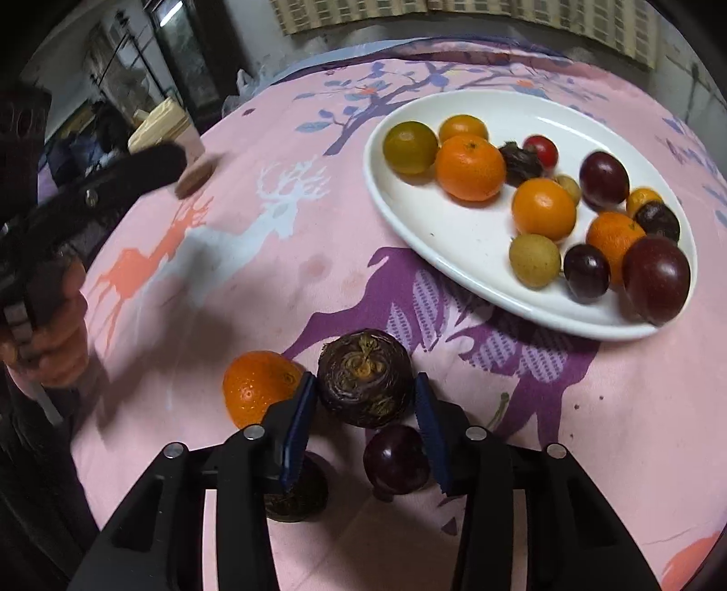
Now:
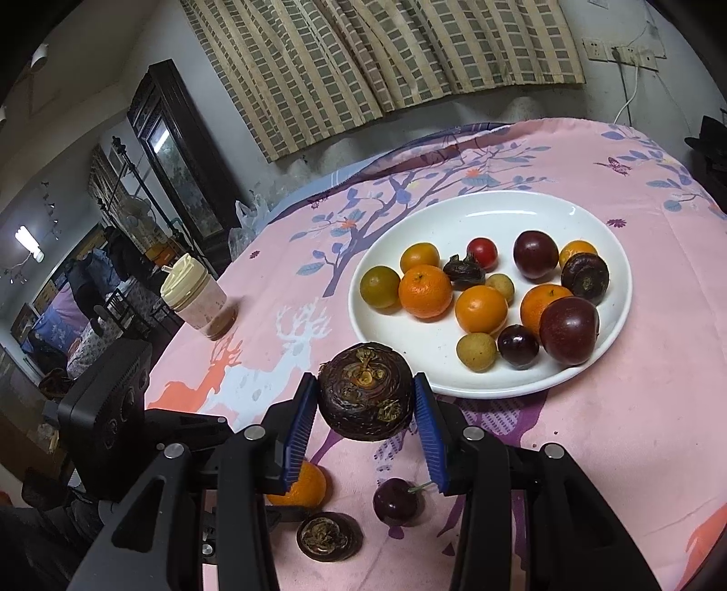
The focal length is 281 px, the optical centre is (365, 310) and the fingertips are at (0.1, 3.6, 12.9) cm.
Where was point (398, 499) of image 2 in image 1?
[394, 461]
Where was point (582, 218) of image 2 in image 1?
[650, 172]
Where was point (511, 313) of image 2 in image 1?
[577, 231]
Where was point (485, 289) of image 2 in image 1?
[556, 187]
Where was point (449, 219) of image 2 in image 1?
[500, 110]
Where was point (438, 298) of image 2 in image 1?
[491, 178]
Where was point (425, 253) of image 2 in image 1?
[474, 128]
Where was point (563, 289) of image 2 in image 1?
[641, 229]
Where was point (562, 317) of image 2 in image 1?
[663, 259]
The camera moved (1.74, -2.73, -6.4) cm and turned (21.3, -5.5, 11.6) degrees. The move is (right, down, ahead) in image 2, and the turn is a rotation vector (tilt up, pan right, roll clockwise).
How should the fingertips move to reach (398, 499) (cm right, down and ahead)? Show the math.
Match in image 1: (394, 461)
Lens distortion: too large to triangulate
Depth by eye ≈ 13.2 cm
Right of the camera ≈ 1.9 cm
Down from the camera ≈ 10.7 cm
Offset = (right, down, depth) − fingertips = (1.9, 10.7, 13.2) − (0.1, 3.6, 12.9) = (1.8, 7.1, 0.3) cm
Between the fingers? no
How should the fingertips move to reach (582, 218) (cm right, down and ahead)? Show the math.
Match in image 1: (650, 172)
Lens distortion: too large to triangulate
Depth by eye ≈ 20.5 cm
Right of the camera ≈ 21.5 cm
Down from the camera ≈ -9.1 cm
Offset = (right, down, depth) − fingertips = (21.5, -9.1, 20.5) − (0.1, 3.6, 12.9) = (21.4, -12.7, 7.6) cm
Between the fingers? no
